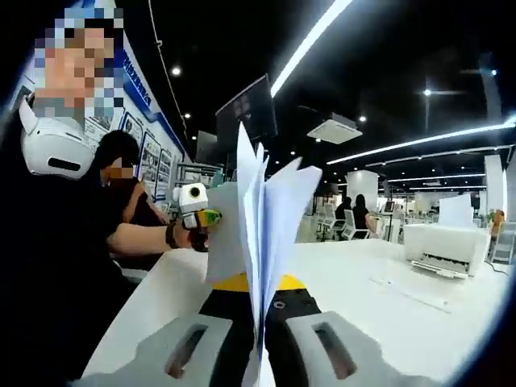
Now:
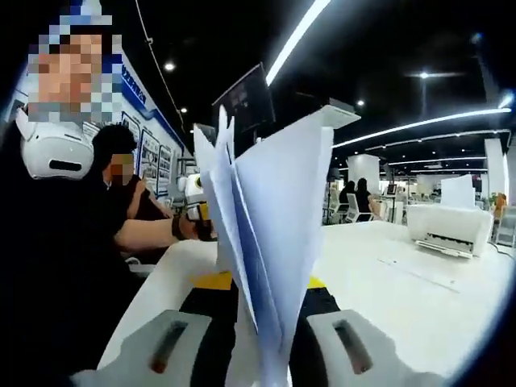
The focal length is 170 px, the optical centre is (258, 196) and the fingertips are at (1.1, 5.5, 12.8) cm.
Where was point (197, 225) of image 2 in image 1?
[191, 233]
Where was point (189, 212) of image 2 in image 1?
[186, 220]
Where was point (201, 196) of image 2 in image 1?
[198, 207]
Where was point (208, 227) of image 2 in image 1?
[203, 236]
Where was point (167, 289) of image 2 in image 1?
[160, 297]
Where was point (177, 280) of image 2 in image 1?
[170, 288]
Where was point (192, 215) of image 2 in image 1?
[189, 223]
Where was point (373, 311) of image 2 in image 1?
[362, 324]
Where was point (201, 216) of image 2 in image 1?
[200, 224]
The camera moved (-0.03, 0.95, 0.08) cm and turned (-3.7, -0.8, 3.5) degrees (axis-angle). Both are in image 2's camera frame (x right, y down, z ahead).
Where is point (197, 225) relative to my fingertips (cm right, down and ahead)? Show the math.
Same point in image 1: (191, 233)
Lens distortion: small
Without the rotation = (191, 233) rotated by (3.7, 0.8, -3.5) degrees = (197, 225)
Parallax in x = 197 - 197 = 0 px, too small to triangulate
Estimated depth ~ 34.8 cm
Right of the camera ~ -13.4 cm
Down from the camera ~ 6.4 cm
From the fingertips = (right, down, depth) - fingertips = (-13.4, 6.4, 34.8) - (1.1, 5.5, 12.8) = (-14.5, 0.9, 22.0) cm
Would closing now pinch that exact spot? no
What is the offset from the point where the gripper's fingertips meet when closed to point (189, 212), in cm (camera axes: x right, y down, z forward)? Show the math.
Same point in image 1: (186, 220)
Lens distortion: small
Without the rotation = (186, 220) rotated by (3.7, 0.8, -3.5) degrees = (191, 213)
Parallax in x = 191 - 189 = 2 px, too small to triangulate
Estimated depth ~ 30.9 cm
Right of the camera ~ -13.3 cm
Down from the camera ~ 3.2 cm
From the fingertips = (right, down, depth) - fingertips = (-13.3, 3.2, 30.9) - (1.1, 5.5, 12.8) = (-14.4, -2.3, 18.1) cm
Would closing now pinch that exact spot? no
